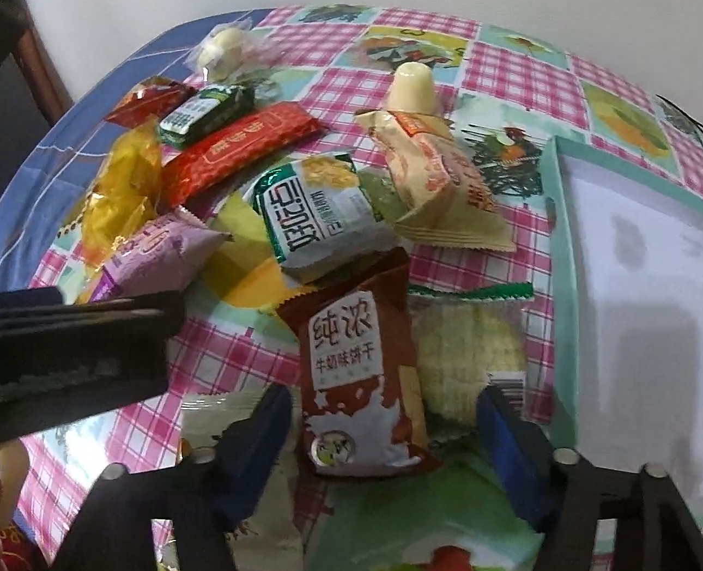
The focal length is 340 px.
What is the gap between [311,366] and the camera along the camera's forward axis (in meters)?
0.126

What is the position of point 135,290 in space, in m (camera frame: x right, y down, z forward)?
(-0.102, 0.001, 0.135)

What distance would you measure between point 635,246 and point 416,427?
0.192m

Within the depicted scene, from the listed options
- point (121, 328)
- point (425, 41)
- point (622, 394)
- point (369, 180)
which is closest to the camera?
point (121, 328)

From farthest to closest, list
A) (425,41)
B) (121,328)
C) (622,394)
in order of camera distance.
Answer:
1. (425,41)
2. (622,394)
3. (121,328)

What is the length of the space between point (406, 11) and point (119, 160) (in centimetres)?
39.1

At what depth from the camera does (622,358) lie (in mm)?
133

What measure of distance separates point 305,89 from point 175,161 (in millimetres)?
126

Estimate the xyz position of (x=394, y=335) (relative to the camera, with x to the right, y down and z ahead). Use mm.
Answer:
(15, 18, 119)

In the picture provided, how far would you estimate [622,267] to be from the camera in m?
0.157

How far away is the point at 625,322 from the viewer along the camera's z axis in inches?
5.59

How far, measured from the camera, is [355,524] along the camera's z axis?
114 mm

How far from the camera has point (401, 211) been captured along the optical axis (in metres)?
0.186

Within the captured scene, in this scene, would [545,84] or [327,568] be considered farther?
[545,84]

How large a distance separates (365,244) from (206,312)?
0.090m

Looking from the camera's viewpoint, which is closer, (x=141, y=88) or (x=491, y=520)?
(x=491, y=520)

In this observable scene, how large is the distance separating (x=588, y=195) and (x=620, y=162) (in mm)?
37

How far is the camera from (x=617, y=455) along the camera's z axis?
11.2 centimetres

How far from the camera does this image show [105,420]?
0.138 metres

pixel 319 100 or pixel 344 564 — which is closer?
pixel 344 564

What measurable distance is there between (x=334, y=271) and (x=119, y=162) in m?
0.157

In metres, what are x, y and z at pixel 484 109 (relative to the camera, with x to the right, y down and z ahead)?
(0.104, -0.144, 0.229)

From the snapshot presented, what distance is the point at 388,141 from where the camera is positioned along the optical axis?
18.1 cm
